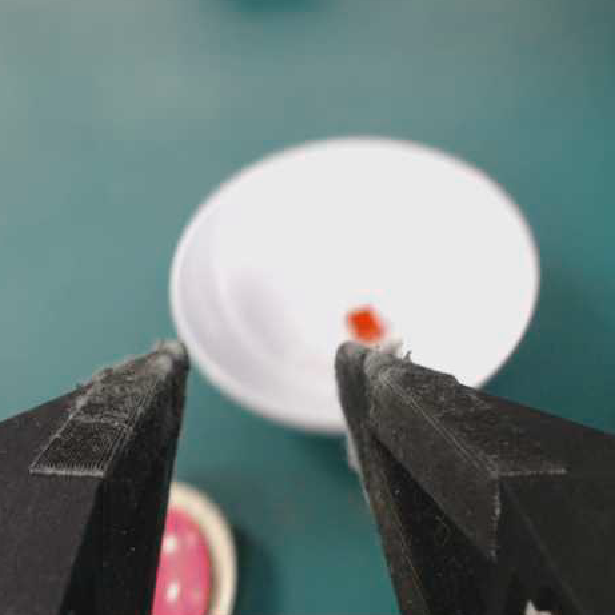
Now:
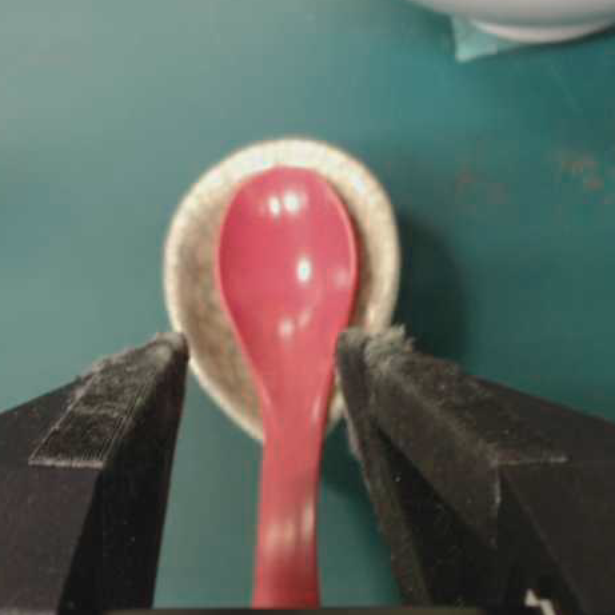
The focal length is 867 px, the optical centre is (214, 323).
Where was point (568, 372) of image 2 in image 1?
out of view
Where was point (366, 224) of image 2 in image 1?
[210, 541]
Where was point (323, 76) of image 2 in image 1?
[194, 402]
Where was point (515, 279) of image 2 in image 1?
[307, 576]
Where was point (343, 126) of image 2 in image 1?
[205, 444]
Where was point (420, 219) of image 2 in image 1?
[251, 524]
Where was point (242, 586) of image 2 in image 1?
out of view
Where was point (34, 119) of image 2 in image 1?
out of view
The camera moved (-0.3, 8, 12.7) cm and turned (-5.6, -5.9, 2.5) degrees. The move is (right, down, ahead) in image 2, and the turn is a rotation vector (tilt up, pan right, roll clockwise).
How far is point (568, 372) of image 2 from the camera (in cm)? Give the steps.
Match in image 1: out of view, so can't triangulate
Estimated depth: about 22.3 cm
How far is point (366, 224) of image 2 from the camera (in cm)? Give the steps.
Match in image 1: (210, 541)
Lens distortion: small
With the camera's turn undone = (210, 541) rotated by (5.6, 5.9, -2.5) degrees = (306, 452)
Shift in y = 452 - 224 = 228 px
Pixels from centre = 452 - 323 = 129 px
Depth = (focal length * move down - pixels from centre * move ahead) / shift = (867 * 8 - 129 * 12.7) / 228 = (6936 - 1638.3) / 228 = 5297.7 / 228 = 23.2 cm
